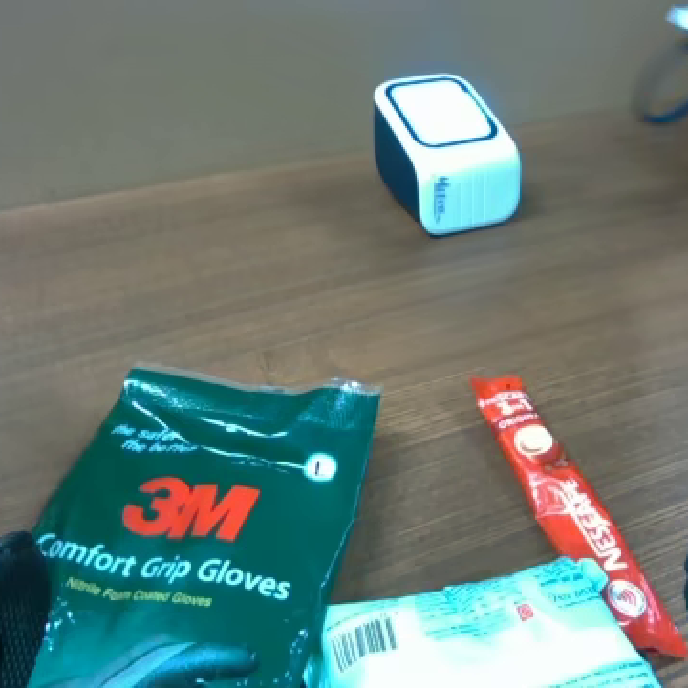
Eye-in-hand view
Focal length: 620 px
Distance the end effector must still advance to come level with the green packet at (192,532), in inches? around 4.8 inches
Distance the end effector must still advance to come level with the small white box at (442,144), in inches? around 16.3 inches
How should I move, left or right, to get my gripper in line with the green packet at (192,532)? left
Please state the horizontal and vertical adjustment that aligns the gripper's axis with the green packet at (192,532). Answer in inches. 2.9 inches to the left, then 4.3 inches down
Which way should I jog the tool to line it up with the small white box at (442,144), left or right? right
